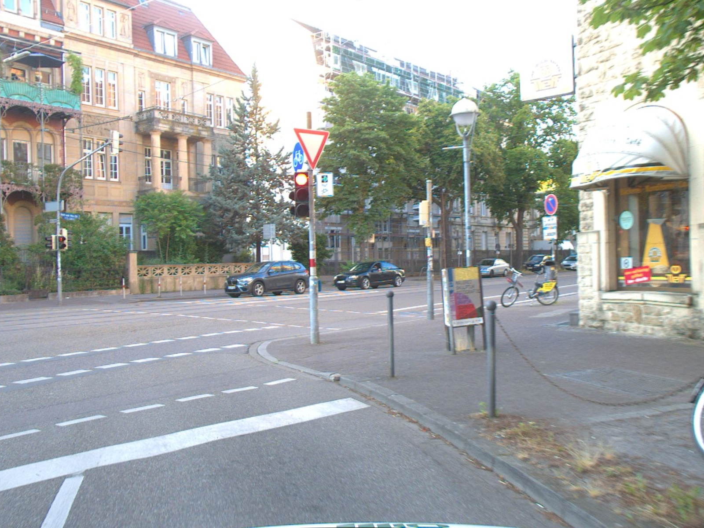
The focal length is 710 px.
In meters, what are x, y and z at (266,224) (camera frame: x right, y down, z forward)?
(-5.04, -2.24, 41.91)

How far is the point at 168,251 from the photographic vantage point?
39.6 meters

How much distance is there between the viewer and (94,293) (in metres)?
34.0

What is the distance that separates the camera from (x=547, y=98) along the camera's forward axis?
43.7 ft

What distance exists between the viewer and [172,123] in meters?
42.8

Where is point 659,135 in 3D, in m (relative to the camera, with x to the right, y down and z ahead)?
(4.53, -1.80, 10.44)

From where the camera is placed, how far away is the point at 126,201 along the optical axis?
139 ft

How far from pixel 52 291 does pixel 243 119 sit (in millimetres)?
15796

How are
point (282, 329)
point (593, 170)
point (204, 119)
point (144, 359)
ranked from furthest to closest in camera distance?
point (204, 119) > point (282, 329) > point (144, 359) > point (593, 170)

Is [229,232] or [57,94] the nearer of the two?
[57,94]

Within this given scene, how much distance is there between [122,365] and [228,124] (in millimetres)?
39860

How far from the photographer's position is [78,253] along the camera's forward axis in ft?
118

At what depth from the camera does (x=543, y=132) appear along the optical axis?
6103cm

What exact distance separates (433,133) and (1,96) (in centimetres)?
2878

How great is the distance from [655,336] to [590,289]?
5.66ft

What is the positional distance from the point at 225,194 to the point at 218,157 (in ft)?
24.4

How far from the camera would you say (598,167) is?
10.9 metres

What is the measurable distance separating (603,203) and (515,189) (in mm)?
47423

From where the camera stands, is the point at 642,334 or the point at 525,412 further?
the point at 642,334

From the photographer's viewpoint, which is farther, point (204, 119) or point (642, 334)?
point (204, 119)

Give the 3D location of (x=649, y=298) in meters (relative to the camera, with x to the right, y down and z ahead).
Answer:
(4.69, 0.53, 11.17)

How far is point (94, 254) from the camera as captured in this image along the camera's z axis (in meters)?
34.5

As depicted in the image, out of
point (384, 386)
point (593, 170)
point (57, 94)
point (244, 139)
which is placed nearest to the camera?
point (384, 386)
